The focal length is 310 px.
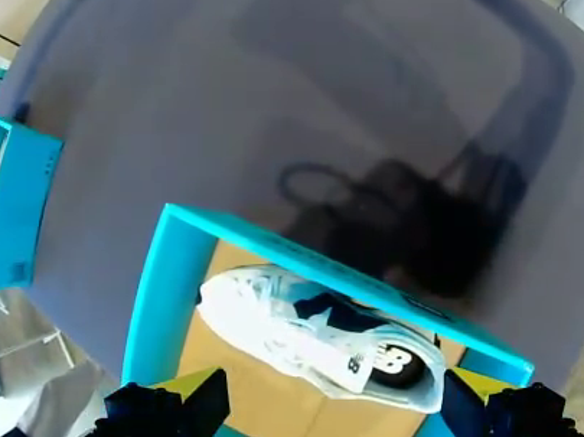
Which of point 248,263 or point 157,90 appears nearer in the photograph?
point 248,263

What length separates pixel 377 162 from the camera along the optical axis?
1.204 feet

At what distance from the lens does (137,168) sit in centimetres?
42.5

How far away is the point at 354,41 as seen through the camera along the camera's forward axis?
0.38 metres

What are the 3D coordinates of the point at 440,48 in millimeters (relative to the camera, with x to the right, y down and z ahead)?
(206, -262, 363)

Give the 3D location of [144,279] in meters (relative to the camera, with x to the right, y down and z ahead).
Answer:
(-0.137, 0.051, 0.255)

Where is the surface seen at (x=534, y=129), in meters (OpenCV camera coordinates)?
(0.347, -0.148, 0.332)

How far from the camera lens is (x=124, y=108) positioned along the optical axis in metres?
0.44

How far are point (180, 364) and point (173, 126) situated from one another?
345 millimetres

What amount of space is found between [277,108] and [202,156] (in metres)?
0.12

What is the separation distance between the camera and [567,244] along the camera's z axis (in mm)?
311

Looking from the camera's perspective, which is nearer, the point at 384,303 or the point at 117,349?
the point at 384,303

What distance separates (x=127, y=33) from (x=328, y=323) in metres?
0.63

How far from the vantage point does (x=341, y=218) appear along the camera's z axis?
1.211 ft

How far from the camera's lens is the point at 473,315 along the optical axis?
1.086 feet

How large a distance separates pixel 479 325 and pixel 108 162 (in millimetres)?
611

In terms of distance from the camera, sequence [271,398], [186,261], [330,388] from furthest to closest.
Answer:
[271,398] → [186,261] → [330,388]

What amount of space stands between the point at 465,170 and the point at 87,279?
60.6 cm

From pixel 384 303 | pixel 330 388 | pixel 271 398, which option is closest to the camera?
pixel 384 303

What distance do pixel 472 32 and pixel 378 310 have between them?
1.470 ft

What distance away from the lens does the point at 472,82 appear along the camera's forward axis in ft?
1.16

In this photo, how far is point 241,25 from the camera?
0.42 metres
